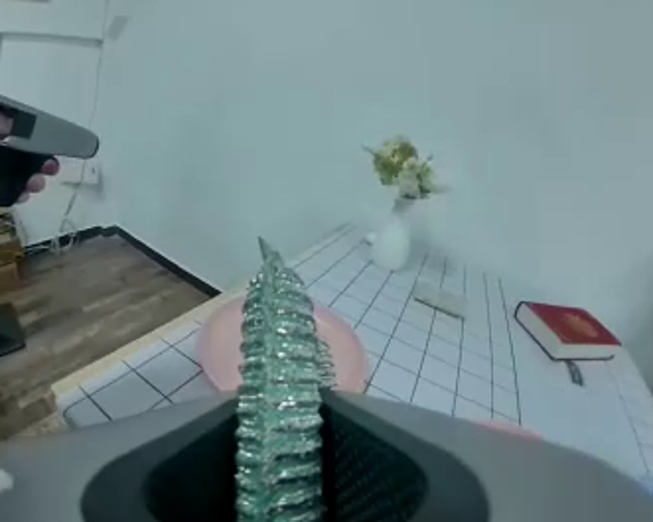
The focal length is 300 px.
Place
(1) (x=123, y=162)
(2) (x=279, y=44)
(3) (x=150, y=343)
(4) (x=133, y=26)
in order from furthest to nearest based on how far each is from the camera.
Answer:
1. (1) (x=123, y=162)
2. (4) (x=133, y=26)
3. (2) (x=279, y=44)
4. (3) (x=150, y=343)

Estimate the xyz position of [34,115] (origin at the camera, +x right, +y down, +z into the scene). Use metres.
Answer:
(-0.197, -0.100, 0.133)

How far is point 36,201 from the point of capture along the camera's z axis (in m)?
1.390

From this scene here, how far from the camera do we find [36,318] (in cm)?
108.3

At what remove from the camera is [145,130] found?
1.470m

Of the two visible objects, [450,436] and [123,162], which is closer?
[450,436]

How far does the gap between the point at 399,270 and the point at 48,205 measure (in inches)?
85.89

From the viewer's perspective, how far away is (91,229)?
181.3 cm

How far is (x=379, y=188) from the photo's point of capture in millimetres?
1045

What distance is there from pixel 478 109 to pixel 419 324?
698 mm

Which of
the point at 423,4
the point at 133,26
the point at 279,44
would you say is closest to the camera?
the point at 423,4

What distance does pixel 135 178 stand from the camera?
1.639 metres

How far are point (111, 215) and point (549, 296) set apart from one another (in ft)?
8.546

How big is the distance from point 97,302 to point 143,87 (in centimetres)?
126.8

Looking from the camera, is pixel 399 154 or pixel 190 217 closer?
pixel 399 154

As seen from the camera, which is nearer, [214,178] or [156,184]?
[214,178]

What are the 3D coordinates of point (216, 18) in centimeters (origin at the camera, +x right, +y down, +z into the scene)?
(-47.6, -111.3, 106.0)

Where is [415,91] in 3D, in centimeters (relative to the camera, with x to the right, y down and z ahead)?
(30.2, -54.8, 88.5)

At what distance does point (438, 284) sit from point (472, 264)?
0.911 ft

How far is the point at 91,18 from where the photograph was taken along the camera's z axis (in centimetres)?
118.9

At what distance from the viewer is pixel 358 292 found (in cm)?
65.4

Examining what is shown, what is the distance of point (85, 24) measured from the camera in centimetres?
117.9

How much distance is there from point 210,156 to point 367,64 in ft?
2.775
